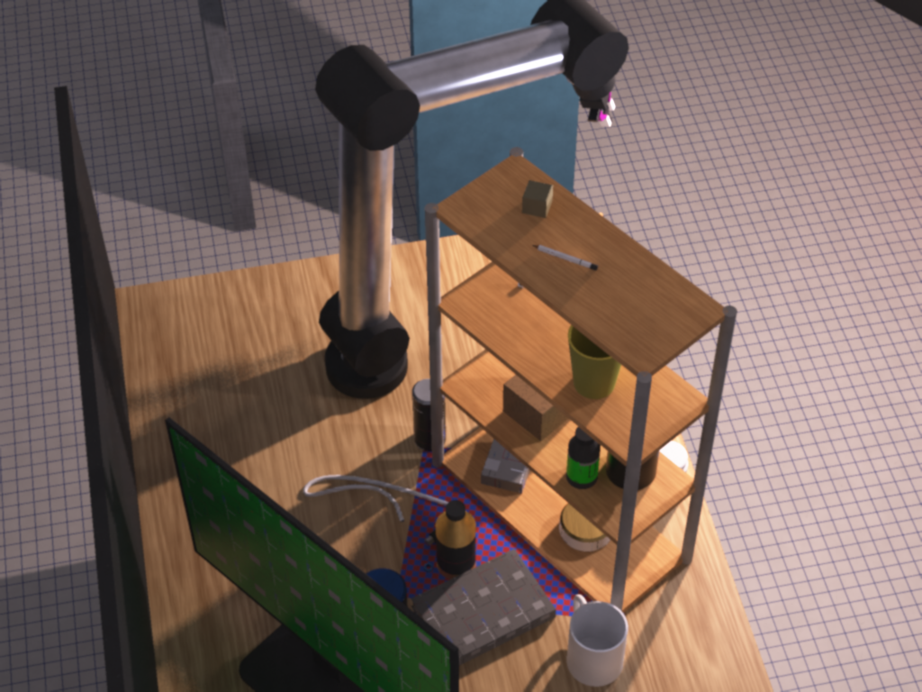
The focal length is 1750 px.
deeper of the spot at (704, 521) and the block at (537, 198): the spot at (704, 521)
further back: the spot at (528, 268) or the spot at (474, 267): the spot at (474, 267)
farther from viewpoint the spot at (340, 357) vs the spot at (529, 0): the spot at (529, 0)
